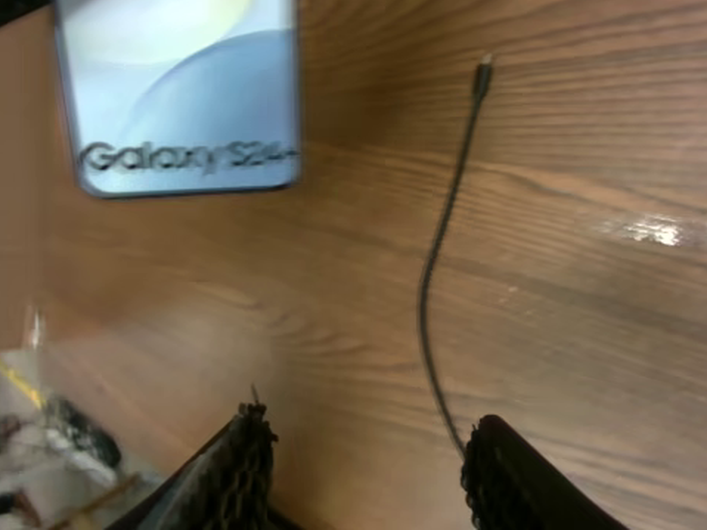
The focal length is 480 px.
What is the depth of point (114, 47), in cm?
15.1
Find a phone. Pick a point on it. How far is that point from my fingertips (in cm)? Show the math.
Where the fingertips would meet: pixel (380, 438), depth: about 9.5 cm
Phone: pixel (180, 81), depth: about 15.9 cm
Forward = object depth - fingertip depth = 15.9 - 9.5 = 6.4 cm
Right of the fingertips: about -6.7 cm
Down from the fingertips: about -9.5 cm
Straight-line distance = sqrt(forward^2 + right^2 + down^2) = sqrt(6.4^2 + (-6.7)^2 + (-9.5)^2) = 13.3 cm
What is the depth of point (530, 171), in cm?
32.7
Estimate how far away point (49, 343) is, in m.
0.72
